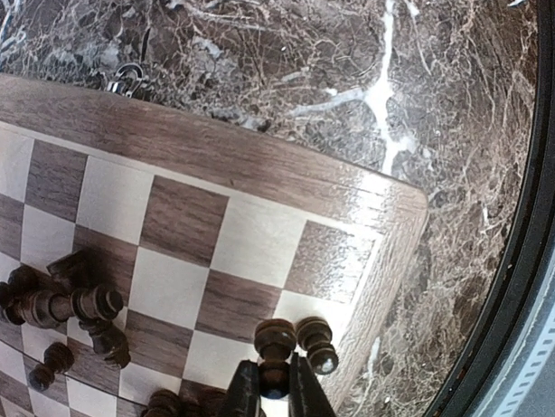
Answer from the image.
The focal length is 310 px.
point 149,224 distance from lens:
0.114 m
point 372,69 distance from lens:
0.135 m
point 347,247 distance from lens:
0.123 m
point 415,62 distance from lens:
0.136 m
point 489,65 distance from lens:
0.139 m
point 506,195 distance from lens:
0.153 m
